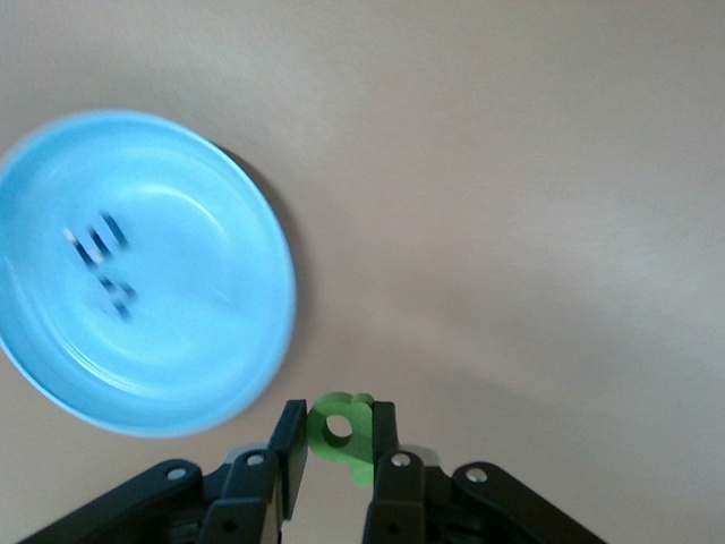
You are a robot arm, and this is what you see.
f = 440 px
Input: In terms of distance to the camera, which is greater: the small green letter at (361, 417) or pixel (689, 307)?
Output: Pixel (689, 307)
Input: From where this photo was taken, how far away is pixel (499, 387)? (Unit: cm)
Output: 29.1cm
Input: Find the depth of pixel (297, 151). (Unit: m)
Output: 0.269m
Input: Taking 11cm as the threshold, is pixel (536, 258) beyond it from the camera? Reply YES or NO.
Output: YES
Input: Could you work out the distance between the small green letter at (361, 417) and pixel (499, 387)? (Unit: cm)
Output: 17.0cm
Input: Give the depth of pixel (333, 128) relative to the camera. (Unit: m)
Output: 0.265m
